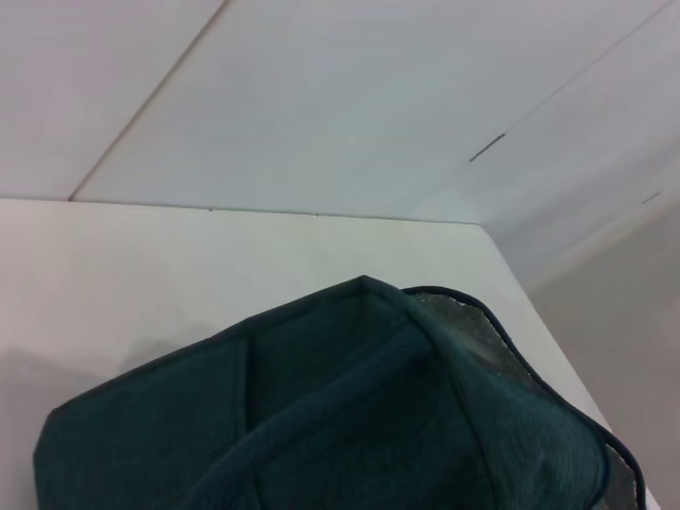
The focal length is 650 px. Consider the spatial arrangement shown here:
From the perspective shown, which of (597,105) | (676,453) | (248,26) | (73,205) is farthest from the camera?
(676,453)

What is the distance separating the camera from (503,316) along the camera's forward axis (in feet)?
2.535

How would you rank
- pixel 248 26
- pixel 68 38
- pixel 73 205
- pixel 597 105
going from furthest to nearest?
pixel 597 105, pixel 73 205, pixel 248 26, pixel 68 38

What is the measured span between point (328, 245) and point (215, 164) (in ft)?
0.567

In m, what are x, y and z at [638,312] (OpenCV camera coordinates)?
(0.774, 0.140, 1.662)

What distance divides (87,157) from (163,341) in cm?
11.6

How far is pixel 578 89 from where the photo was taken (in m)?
0.614

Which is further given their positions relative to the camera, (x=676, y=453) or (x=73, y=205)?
(x=676, y=453)

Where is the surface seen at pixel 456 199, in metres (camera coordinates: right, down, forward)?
(0.141, -0.068, 0.742)

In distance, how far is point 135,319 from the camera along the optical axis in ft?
1.274

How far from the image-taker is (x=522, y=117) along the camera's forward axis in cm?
61.3

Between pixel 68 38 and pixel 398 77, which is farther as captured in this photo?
pixel 398 77

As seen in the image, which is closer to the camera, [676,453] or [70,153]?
[70,153]

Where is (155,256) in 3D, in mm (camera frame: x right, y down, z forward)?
(-117, -1, 428)

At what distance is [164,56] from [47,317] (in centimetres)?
15.0

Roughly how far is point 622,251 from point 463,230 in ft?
3.319

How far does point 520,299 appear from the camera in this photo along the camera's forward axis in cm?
83.8

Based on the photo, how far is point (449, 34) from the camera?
42.6 centimetres

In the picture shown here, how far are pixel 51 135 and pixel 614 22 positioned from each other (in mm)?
431

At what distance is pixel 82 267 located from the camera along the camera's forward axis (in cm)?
38.2

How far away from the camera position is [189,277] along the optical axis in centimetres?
43.8

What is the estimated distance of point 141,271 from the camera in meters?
0.412

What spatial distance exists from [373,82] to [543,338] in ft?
1.654
